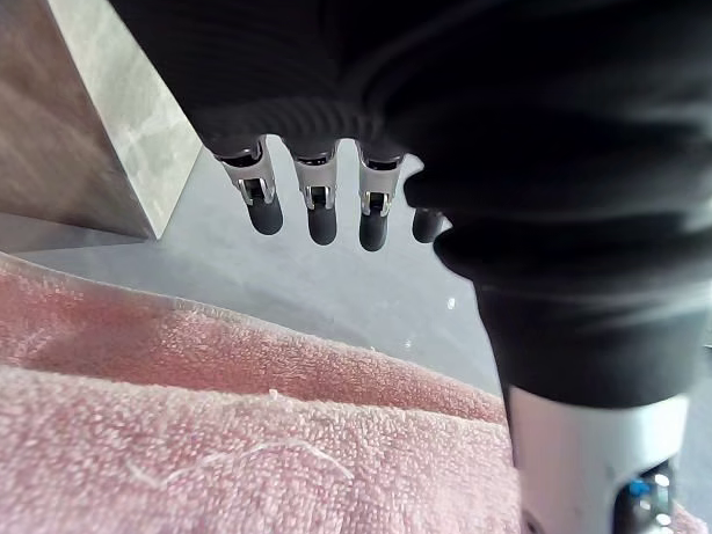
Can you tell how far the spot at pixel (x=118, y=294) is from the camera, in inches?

6.8 in

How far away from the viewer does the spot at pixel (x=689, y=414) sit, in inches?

8.8 in

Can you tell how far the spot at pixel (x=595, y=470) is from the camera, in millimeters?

50 mm

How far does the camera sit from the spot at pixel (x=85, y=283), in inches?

6.8 in

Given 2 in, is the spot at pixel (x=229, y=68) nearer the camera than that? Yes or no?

no

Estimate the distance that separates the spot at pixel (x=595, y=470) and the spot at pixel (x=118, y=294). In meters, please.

0.196 m

